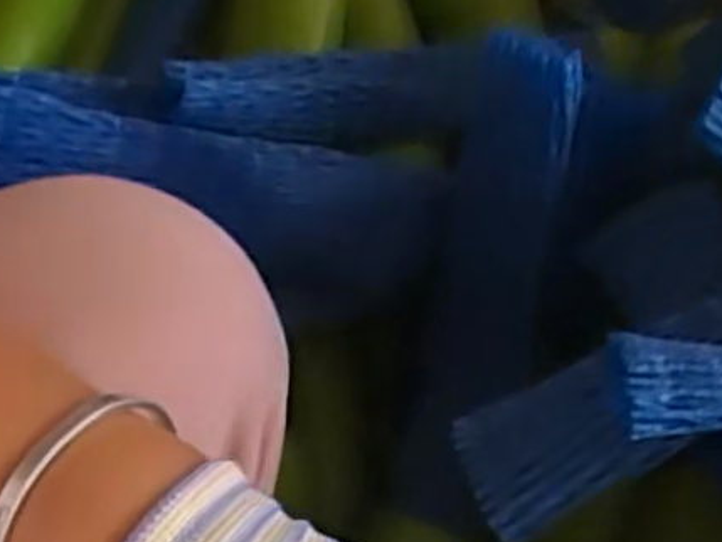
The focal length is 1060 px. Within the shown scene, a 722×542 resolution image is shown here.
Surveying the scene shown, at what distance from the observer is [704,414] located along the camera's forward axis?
31.3 cm

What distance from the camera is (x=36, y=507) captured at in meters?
0.224

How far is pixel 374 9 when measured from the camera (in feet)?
2.154

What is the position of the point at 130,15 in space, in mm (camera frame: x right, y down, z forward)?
(-146, -159, 674)

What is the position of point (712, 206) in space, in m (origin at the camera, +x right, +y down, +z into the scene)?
(0.145, -0.026, 0.446)

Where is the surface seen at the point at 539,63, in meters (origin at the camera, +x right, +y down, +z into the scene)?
(0.070, -0.082, 0.429)

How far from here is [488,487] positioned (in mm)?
381

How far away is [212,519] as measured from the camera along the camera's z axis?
0.227 m

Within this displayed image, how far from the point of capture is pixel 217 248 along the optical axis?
0.352 m

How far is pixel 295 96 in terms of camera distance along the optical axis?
51.5cm

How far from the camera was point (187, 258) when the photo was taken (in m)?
0.350

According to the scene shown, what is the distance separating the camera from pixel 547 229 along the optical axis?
469 millimetres
